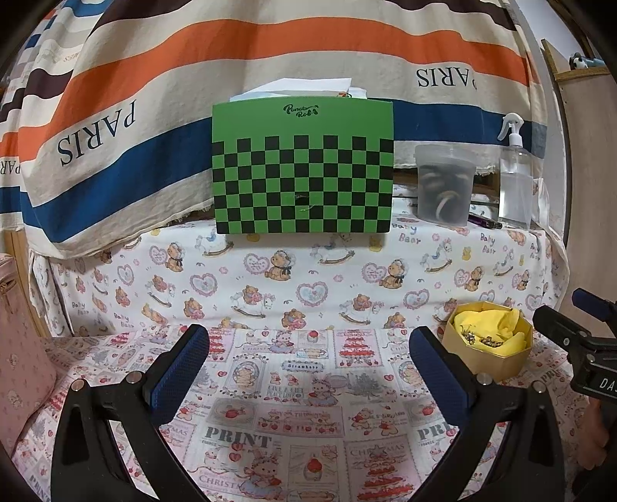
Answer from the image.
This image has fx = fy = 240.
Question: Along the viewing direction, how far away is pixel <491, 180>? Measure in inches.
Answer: 14.5

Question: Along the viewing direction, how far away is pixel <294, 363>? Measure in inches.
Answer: 9.5

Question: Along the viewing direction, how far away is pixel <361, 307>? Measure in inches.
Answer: 11.2

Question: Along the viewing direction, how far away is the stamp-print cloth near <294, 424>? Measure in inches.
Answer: 6.5

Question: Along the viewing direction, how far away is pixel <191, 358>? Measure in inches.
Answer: 3.3

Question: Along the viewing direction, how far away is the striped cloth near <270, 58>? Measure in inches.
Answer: 9.8

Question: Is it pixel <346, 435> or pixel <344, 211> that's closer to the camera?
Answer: pixel <346, 435>

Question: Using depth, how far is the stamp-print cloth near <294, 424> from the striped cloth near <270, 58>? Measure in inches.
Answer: 17.2

